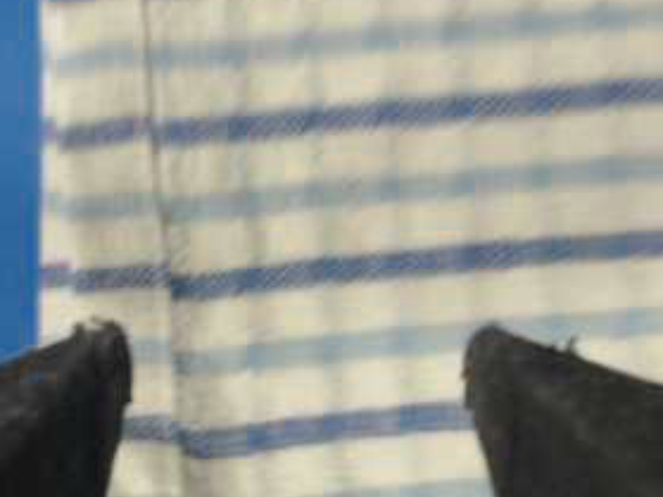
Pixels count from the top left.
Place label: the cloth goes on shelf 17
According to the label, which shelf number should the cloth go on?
Shelf 17
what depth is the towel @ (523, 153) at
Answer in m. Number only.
0.284
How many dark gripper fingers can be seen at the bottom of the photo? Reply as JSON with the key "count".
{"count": 2}
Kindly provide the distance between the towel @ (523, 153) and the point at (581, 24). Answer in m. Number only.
0.026
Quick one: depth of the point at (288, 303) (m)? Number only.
0.281
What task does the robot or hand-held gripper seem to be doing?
It seems to be handling a striped cloth, perhaps to fold or pick it up.
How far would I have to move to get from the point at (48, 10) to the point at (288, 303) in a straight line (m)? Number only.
0.073
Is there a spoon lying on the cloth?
No, there isn't.
